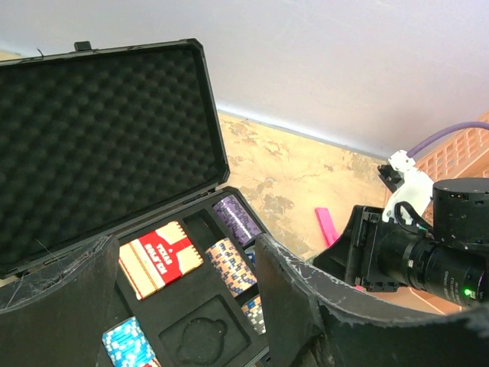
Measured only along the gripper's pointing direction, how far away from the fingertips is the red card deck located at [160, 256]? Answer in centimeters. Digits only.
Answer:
12.3
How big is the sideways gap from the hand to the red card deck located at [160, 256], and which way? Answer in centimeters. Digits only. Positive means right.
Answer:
-4.3
